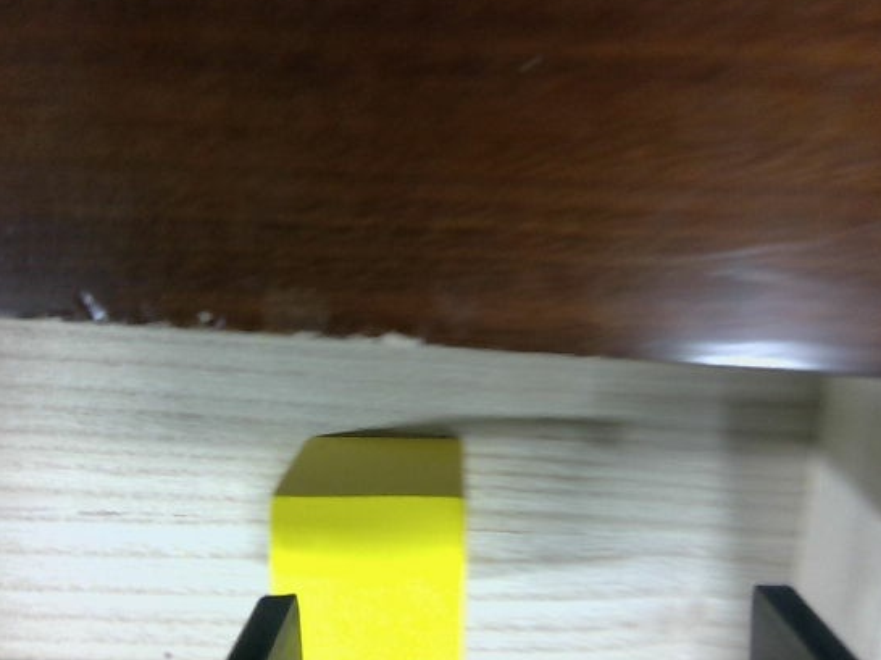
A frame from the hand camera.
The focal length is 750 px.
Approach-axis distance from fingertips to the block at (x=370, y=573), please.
1.1 in
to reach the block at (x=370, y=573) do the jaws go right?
no
